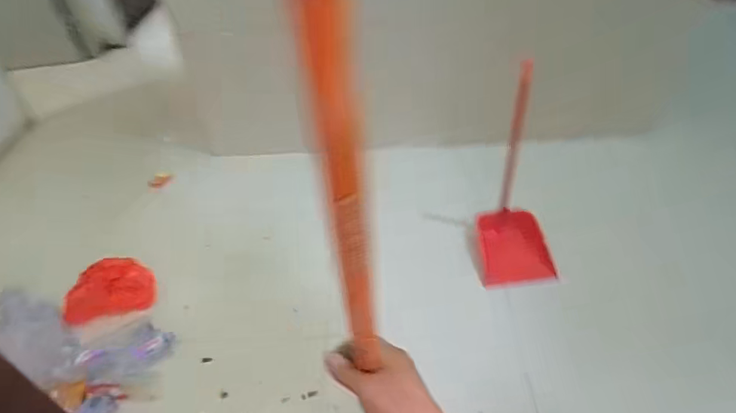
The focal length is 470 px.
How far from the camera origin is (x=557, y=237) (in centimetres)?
152.4

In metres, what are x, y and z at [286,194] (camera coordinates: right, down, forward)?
(-0.269, -0.038, 1.551)

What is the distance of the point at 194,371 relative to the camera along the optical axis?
1.412 m

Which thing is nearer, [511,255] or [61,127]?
[511,255]

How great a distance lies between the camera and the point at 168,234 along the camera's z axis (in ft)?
6.062

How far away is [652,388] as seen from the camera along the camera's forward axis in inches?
45.05

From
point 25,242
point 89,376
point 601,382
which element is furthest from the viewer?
point 25,242

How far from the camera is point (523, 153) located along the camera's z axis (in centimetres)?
152.4

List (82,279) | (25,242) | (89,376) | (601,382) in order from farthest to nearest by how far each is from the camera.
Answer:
(25,242)
(82,279)
(89,376)
(601,382)

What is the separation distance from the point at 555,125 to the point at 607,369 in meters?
0.695

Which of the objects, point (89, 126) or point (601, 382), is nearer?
point (601, 382)

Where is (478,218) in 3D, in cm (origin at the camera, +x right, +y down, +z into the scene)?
(38.9, 4.1, 166.2)

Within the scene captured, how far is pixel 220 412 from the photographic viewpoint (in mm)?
1333

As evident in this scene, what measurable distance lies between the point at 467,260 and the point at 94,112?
1678 mm

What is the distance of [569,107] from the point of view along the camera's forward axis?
131.0 cm

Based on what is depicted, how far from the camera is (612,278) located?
1.372 meters

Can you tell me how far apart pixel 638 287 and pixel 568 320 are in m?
0.227

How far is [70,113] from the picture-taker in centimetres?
204.0

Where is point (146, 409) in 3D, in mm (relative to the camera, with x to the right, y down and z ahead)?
(-638, 587, 1357)

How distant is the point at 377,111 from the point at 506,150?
1.485ft

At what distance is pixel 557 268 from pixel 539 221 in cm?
16.5

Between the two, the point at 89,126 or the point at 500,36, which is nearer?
the point at 500,36
